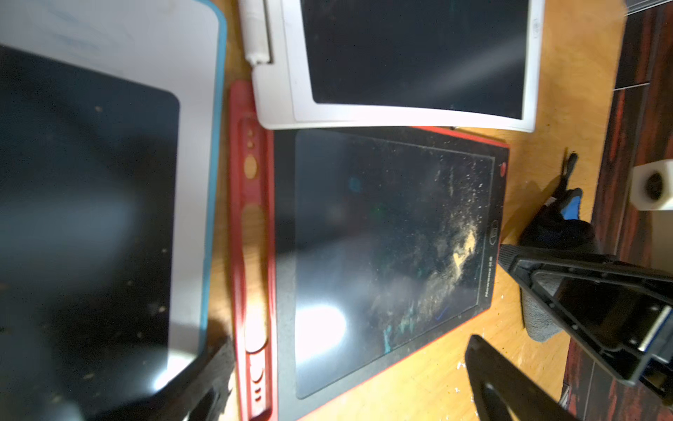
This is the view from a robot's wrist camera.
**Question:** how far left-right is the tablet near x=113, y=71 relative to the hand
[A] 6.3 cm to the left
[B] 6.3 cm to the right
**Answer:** A

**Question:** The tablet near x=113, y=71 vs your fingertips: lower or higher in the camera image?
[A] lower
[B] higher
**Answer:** B

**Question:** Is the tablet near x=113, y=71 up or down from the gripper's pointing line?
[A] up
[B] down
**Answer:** A

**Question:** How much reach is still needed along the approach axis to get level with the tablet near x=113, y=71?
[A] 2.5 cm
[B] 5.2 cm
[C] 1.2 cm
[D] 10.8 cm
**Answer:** C

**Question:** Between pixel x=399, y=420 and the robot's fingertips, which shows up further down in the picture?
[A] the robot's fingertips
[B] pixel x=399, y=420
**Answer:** B

